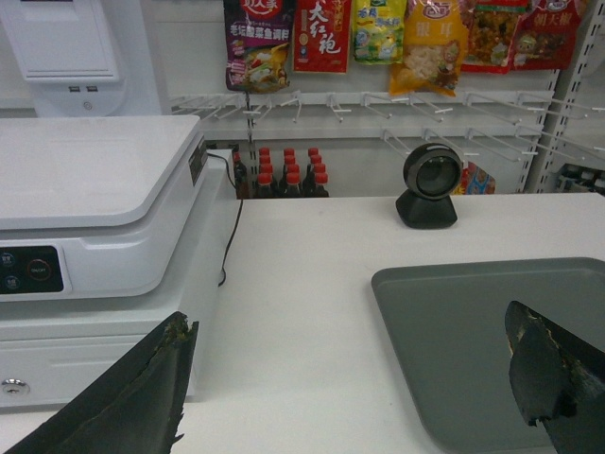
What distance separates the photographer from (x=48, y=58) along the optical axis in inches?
19.67

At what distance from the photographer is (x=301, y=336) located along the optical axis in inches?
16.86

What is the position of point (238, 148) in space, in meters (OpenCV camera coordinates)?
(-0.214, -0.248, 1.106)

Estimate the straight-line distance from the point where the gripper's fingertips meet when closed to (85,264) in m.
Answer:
0.245

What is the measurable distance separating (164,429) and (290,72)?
3.431 feet

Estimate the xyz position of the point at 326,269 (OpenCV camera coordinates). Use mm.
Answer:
(19, 50, 541)

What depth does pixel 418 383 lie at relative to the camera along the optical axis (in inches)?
14.50

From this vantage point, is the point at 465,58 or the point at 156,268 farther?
the point at 465,58

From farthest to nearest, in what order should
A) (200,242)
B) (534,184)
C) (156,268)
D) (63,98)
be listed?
(534,184) > (63,98) > (200,242) > (156,268)

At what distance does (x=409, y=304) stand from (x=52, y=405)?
38.0 cm

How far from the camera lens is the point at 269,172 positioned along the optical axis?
37.97 inches

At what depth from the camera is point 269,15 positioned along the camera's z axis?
3.015 feet

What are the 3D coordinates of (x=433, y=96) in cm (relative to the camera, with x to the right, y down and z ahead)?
(33.4, -38.2, 106.2)

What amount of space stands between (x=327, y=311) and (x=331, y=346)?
2.25 inches

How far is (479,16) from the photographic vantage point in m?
0.959

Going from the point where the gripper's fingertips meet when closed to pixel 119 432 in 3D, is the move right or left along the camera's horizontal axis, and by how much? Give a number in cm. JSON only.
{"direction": "left", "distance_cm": 4.4}

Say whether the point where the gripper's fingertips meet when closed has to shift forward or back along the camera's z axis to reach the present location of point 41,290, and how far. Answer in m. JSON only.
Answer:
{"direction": "forward", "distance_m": 0.174}

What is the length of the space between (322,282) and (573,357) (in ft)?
1.440

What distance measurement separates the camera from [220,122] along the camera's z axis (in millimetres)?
1070

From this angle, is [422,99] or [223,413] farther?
[422,99]

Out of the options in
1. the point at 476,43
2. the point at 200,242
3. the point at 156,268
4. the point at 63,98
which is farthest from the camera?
the point at 476,43

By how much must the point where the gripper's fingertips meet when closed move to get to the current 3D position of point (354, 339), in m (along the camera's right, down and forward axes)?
(0.038, 0.094, 0.324)

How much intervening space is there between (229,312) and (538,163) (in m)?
1.165

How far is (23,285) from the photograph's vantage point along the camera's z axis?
0.889 ft

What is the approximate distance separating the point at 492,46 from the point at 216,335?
3.319 feet

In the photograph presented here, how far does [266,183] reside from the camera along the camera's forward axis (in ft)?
2.956

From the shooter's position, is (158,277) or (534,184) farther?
(534,184)
